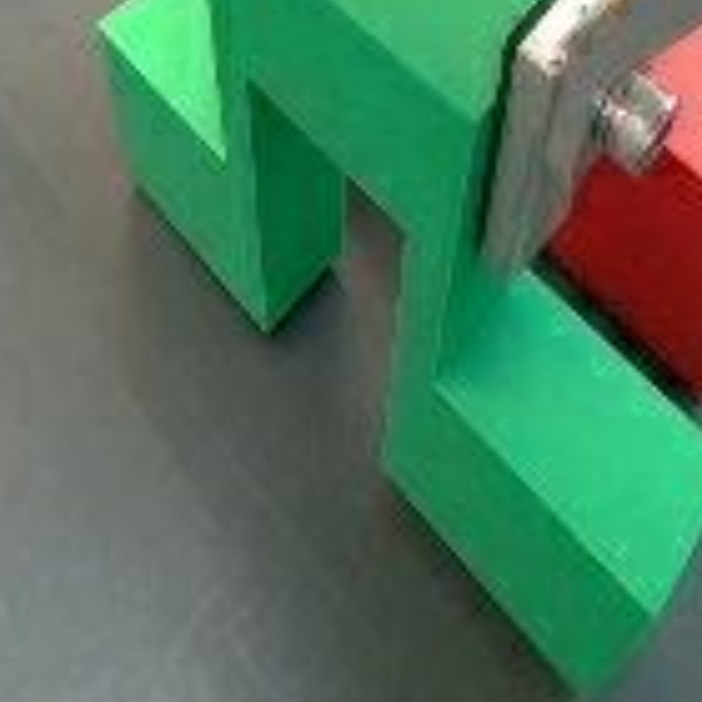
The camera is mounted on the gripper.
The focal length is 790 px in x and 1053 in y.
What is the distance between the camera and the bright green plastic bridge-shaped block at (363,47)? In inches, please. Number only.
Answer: 5
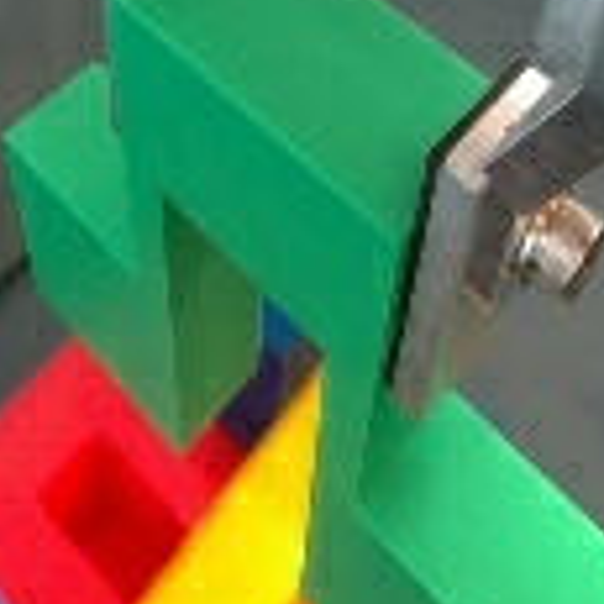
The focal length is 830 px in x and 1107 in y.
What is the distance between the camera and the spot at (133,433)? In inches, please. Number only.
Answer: 13
